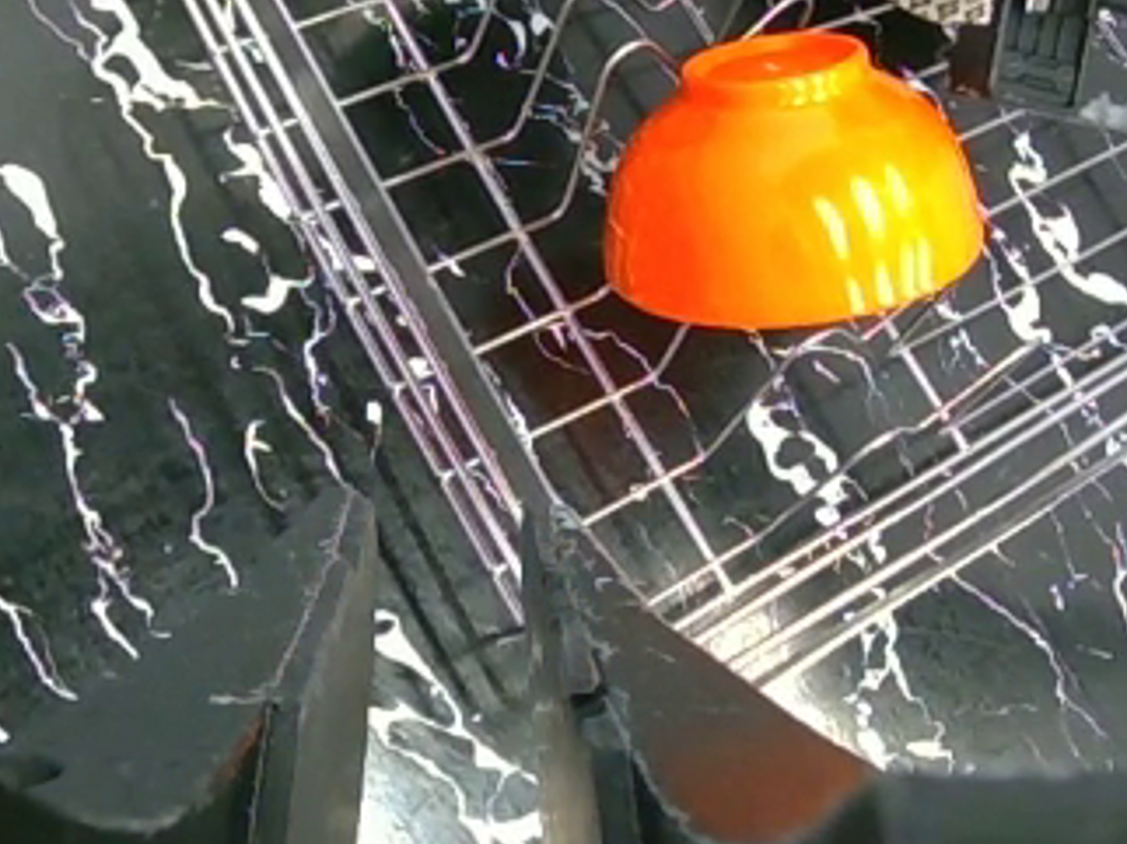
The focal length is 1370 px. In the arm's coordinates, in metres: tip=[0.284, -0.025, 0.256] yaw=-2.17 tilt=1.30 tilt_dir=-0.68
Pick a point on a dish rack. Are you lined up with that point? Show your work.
Dish rack: at (782, 485)
Where the gripper would land if lowered vertically: (176, 789)
Offset right in the image ≈ 0.191 m
Offset up in the image ≈ 0.109 m
Image right, in the arm's axes = (cos(yaw), sin(yaw)) = (cos(-2.17), sin(-2.17)) = (-0.564, -0.826)
Image up, in the arm's axes = (-sin(yaw), cos(yaw)) = (0.826, -0.564)
Move = offset right × image right + offset up × image up = 0.191 × (-0.564, -0.826) + 0.109 × (0.826, -0.564) = (-0.018, -0.219) m
Goal = tip + move = (0.284, -0.025) + (-0.018, -0.219) = (0.266, -0.244) m
Distance to move = √((-0.018)² + (-0.219)²) = 0.220 m
Lined up (within 0.02 m)? 0.220 ≥ 0.02, so no
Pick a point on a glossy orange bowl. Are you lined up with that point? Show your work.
Glossy orange bowl: at (796, 194)
Where the gripper would land if lowered vertically: (176, 789)
Offset right in the image ≈ 0.137 m
Offset up in the image ≈ 0.150 m
Image right, in the arm's axes = (cos(yaw), sin(yaw)) = (cos(-2.17), sin(-2.17)) = (-0.564, -0.826)
Image up, in the arm's axes = (-sin(yaw), cos(yaw)) = (0.826, -0.564)
Move = offset right × image right + offset up × image up = 0.137 × (-0.564, -0.826) + 0.150 × (0.826, -0.564) = (0.047, -0.198) m
Goal = tip + move = (0.284, -0.025) + (0.047, -0.198) = (0.331, -0.223) m
Distance to move = √(0.047² + (-0.198)²) = 0.204 m
Lined up (within 0.02 m)? 0.204 ≥ 0.02, so no
